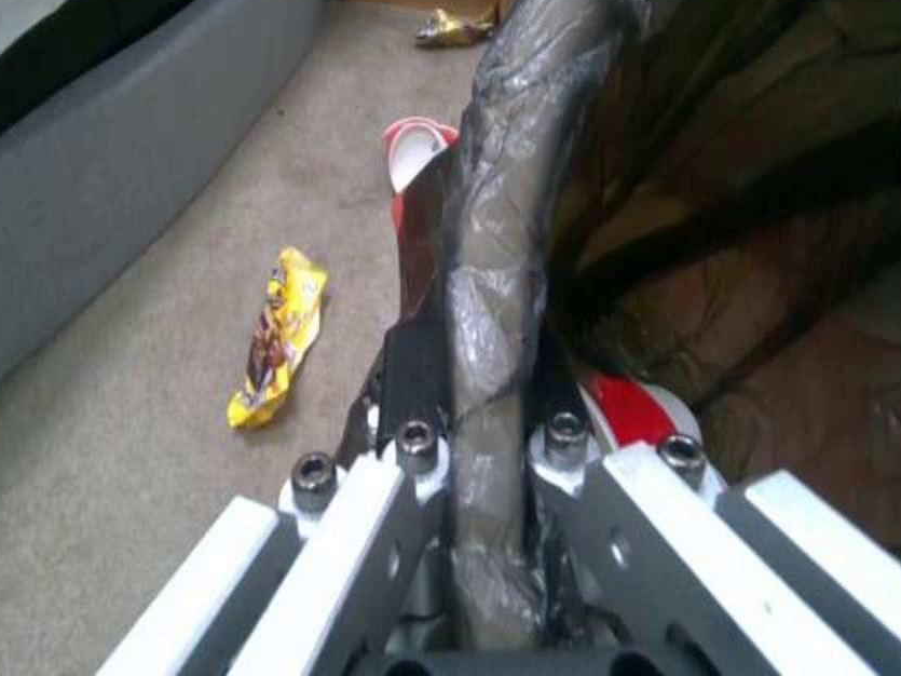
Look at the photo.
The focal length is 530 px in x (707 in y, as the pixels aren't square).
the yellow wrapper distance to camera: 62.0 cm
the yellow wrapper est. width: 6.4 cm
